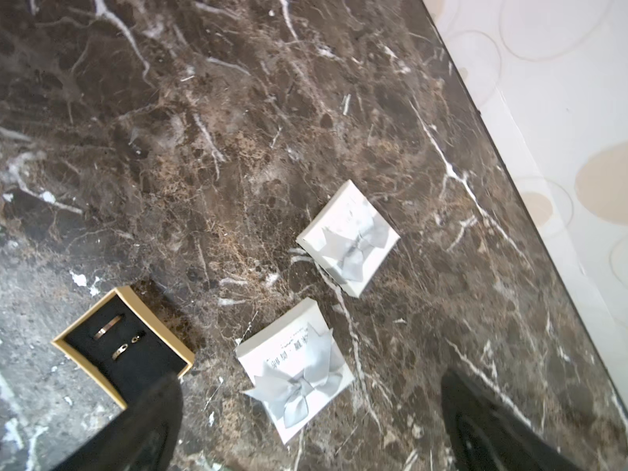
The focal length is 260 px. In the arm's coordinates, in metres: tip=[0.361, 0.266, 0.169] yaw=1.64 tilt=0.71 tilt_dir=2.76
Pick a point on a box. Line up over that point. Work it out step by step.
Box: at (349, 238)
Going straight down, the gripper lands at: (251, 322)
Gap right in the picture: about 0.079 m
Gap up in the picture: about 0.072 m
Picture right, in the arm's axes = (cos(yaw), sin(yaw)) = (cos(1.64), sin(1.64)) = (-0.069, 0.998)
Picture up, in the arm's axes = (-sin(yaw), cos(yaw)) = (-0.998, -0.069)
Move = gap right * picture right + gap up * picture up = 0.079 * (-0.069, 0.998) + 0.072 * (-0.998, -0.069) = (-0.077, 0.074) m
Goal = tip + move = (0.361, 0.266) + (-0.077, 0.074) = (0.284, 0.340) m
Distance to move = sqrt((-0.077)^2 + 0.074^2) = 0.107 m
Already lined up (within 0.02 m)? 0.107 >= 0.02, so no
